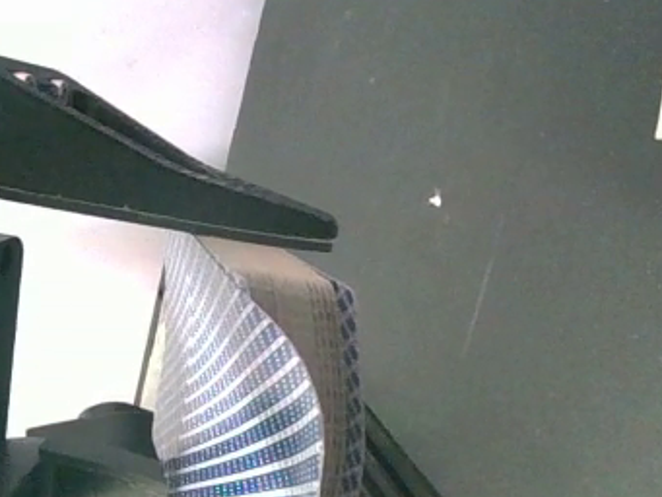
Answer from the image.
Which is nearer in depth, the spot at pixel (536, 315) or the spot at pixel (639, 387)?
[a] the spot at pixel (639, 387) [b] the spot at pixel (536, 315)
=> [a]
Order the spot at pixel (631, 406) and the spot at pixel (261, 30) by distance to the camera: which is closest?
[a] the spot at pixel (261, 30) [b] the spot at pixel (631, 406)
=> [b]
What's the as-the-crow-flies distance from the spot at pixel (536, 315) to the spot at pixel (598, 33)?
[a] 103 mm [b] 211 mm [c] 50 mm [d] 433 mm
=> [a]
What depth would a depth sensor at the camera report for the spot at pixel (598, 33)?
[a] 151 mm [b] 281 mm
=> [b]
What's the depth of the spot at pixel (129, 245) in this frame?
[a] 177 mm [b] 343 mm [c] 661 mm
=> [c]
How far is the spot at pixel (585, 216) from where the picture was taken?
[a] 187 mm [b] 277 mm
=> [b]
